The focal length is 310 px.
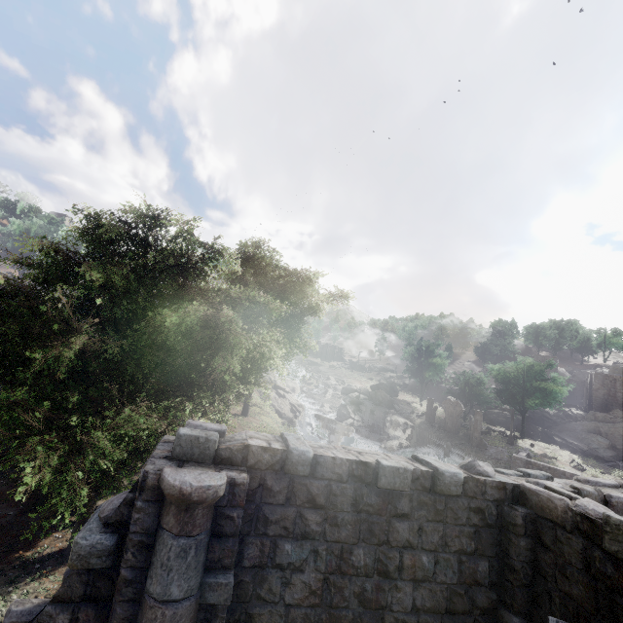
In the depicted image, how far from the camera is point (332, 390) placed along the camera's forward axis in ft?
208

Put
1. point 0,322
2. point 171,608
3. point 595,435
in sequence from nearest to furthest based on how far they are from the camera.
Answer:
point 171,608, point 0,322, point 595,435

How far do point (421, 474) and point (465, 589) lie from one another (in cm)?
187

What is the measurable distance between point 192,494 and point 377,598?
3.27 meters

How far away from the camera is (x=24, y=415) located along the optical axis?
187 inches

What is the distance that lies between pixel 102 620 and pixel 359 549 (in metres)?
3.33

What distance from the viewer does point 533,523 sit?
496 cm

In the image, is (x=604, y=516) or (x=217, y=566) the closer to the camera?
(x=217, y=566)

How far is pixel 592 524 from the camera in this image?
428 cm

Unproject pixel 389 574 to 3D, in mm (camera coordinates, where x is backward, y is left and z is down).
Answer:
(-4625, -1163, 3910)

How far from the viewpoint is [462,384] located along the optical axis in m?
53.2

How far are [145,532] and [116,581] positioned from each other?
0.81 m

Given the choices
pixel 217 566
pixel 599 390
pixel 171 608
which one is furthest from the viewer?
pixel 599 390

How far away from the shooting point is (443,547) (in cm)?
487

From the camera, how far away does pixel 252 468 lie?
434 cm

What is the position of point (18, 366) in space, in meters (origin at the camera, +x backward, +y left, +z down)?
(-6.86, 6.46, 1.21)

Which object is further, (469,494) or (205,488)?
(469,494)

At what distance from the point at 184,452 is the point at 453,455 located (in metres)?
44.1

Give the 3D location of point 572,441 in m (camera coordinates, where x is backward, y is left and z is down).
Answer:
(-49.22, -41.30, 20.53)

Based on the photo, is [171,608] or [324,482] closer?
[171,608]

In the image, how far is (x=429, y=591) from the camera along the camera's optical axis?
15.5 ft

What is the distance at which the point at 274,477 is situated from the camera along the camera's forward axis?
14.4ft

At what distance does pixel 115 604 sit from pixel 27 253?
82.3 meters
